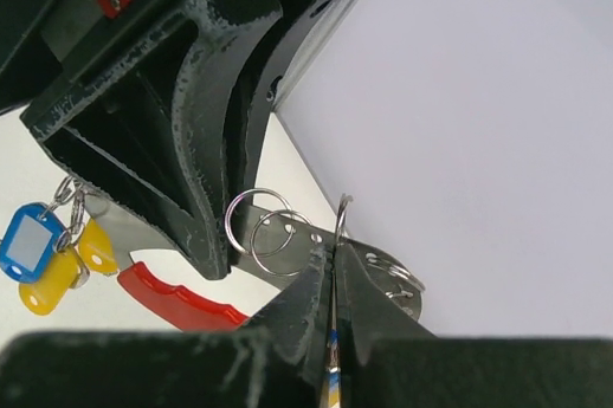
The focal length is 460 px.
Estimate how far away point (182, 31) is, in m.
0.094
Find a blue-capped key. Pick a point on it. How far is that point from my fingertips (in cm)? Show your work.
Where the fingertips would meet: pixel (334, 254), depth ≈ 14.9 cm
Blue-capped key: pixel (27, 244), depth ≈ 20.3 cm
Forward = object depth − fingertip depth = 20.3 − 14.9 = 5.4 cm
Right of the fingertips ≈ -13.7 cm
Down from the fingertips ≈ 0.2 cm
Distance = √(forward² + right² + down²) = √(5.4² + (-13.7)² + 0.2²) = 14.7 cm
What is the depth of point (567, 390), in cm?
3.2
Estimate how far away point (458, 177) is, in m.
0.765
